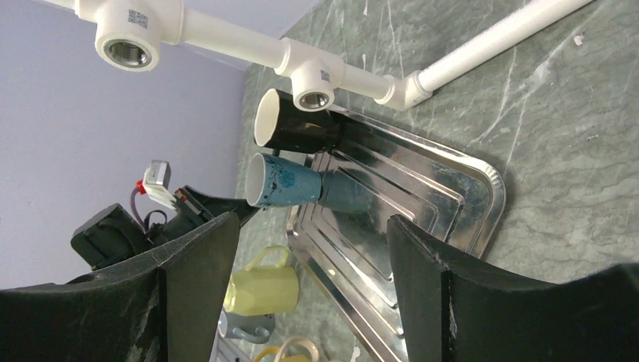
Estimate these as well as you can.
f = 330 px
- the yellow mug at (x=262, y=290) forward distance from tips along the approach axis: 119 mm.
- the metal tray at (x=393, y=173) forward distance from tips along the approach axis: 185 mm.
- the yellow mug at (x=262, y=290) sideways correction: Left: 95 mm.
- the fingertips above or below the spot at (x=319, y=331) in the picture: Above.
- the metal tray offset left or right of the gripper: Right: 89 mm.
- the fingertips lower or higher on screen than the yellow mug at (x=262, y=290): Higher.
